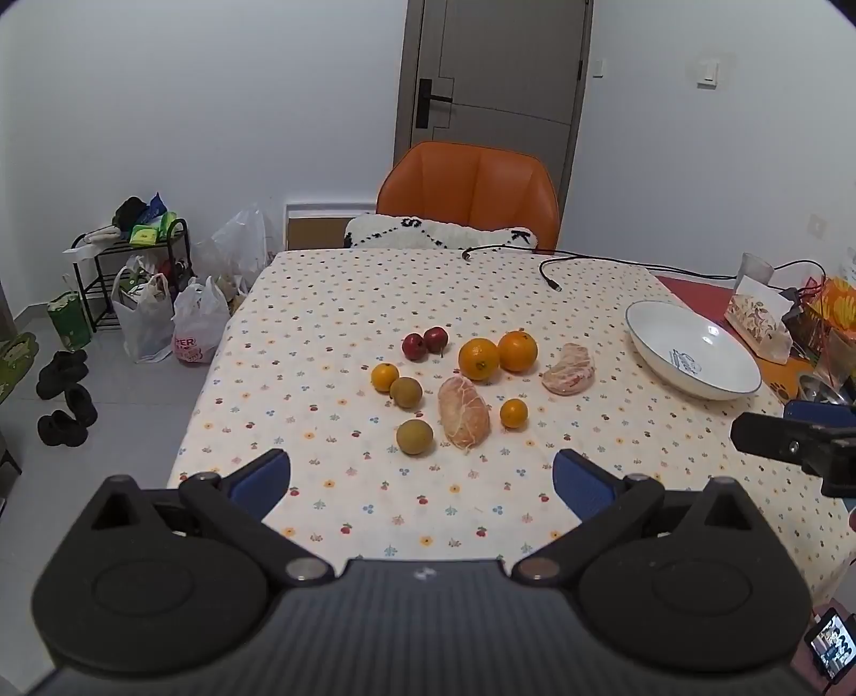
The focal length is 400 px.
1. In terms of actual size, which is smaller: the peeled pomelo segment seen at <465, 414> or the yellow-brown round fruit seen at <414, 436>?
the yellow-brown round fruit
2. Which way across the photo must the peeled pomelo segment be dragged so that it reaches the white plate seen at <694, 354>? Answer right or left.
right
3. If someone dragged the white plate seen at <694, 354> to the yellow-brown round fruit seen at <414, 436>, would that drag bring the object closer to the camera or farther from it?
closer
